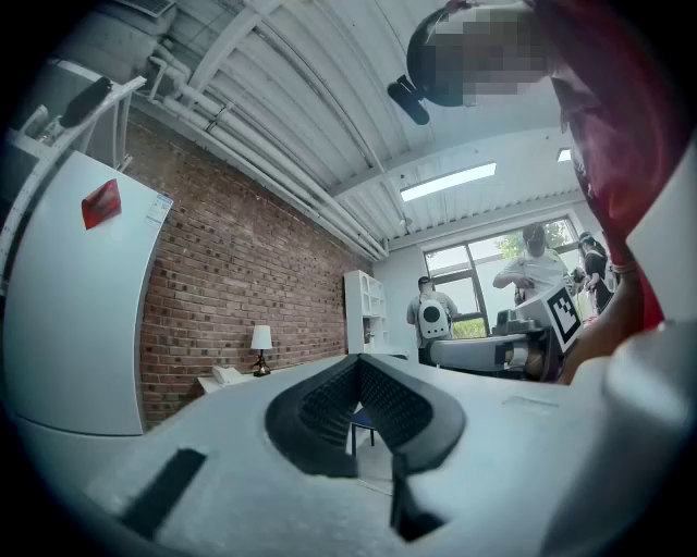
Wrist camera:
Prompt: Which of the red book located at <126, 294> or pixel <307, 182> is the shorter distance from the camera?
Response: I can't find the red book in this picture.

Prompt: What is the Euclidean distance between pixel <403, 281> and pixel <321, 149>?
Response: The segment joining pixel <403, 281> and pixel <321, 149> has a length of 2.63 m.

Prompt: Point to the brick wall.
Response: <240, 294>

